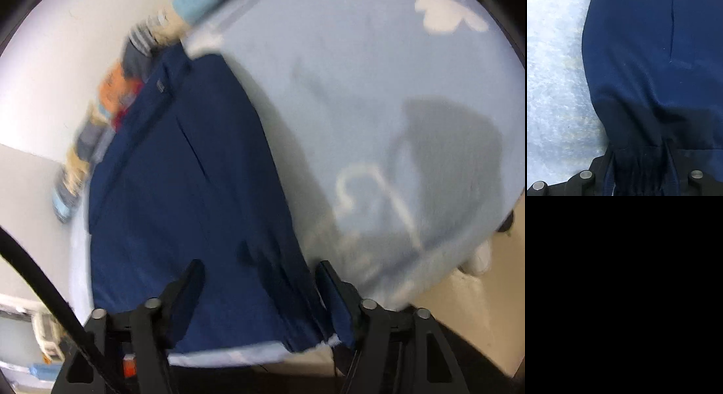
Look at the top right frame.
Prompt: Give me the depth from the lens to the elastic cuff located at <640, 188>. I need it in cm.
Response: 9.6

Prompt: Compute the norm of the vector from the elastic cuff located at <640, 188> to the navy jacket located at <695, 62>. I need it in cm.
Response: 11.4

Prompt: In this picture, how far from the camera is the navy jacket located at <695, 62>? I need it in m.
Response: 0.134

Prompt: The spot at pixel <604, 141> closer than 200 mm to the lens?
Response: Yes.

